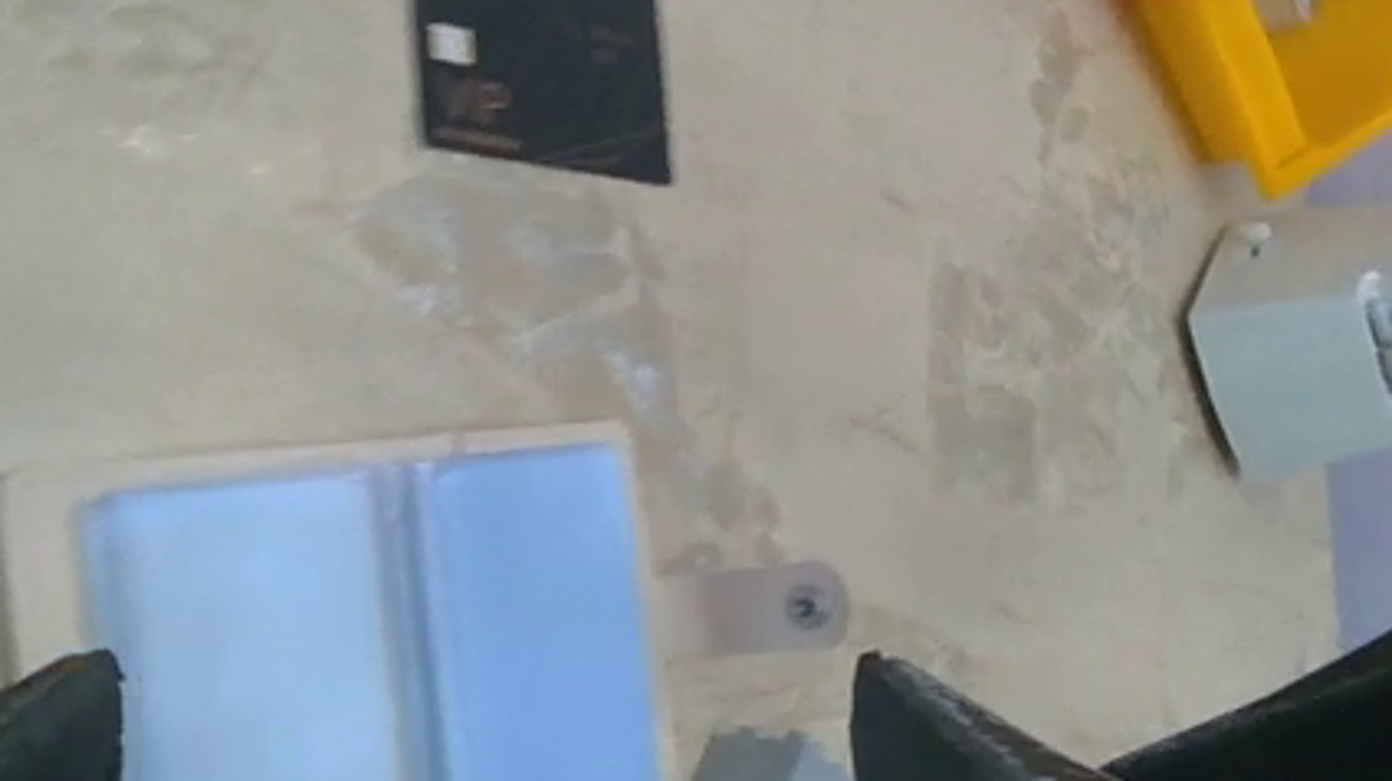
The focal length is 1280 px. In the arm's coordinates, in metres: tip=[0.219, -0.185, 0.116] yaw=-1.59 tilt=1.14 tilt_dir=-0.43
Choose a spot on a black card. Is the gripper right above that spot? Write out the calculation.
Black card: pixel (536, 54)
Going straight down, the gripper lands at: (90, 672)
Gap right in the picture ≈ 0.102 m
Gap up in the picture ≈ 0.151 m
Picture right, in the arm's axes = (cos(yaw), sin(yaw)) = (cos(-1.59), sin(-1.59)) = (-0.019, -1.000)
Picture up, in the arm's axes = (-sin(yaw), cos(yaw)) = (1.000, -0.019)
Move = gap right × picture right + gap up × picture up = 0.102 × (-0.019, -1.000) + 0.151 × (1.000, -0.019) = (0.149, -0.105) m
New position = tip + move = (0.219, -0.185) + (0.149, -0.105) = (0.368, -0.290) m
Length of the move = √(0.149² + (-0.105)²) = 0.182 m
Lined up (within 0.02 m)? 0.182 ≥ 0.02, so no
